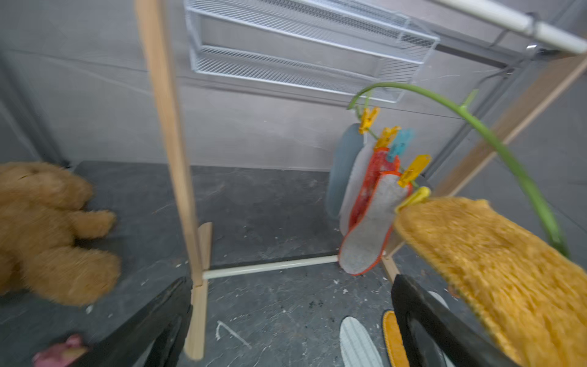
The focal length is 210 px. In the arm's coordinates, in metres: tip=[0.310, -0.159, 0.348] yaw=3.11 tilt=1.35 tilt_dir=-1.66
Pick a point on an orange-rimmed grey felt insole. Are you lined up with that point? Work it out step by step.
Orange-rimmed grey felt insole: pixel (368, 228)
Where the gripper would land if it went straight down: below the image
Offset right in the image ~ 0.186 m
Offset up in the image ~ 0.193 m
Image right, in the arm's axes = (cos(yaw), sin(yaw)) = (cos(3.11), sin(3.11)) = (-1.000, 0.032)
Image up, in the arm's axes = (-sin(yaw), cos(yaw)) = (-0.032, -1.000)
Move = offset right * image right + offset up * image up = 0.186 * (-1.000, 0.032) + 0.193 * (-0.032, -1.000) = (-0.192, -0.187) m
Goal = tip + move = (0.310, -0.159) + (-0.192, -0.187) = (0.118, -0.346) m
Length of the move = sqrt((-0.192)**2 + (-0.187)**2) = 0.268 m
Lined up (within 0.02 m)? 0.268 >= 0.02, so no
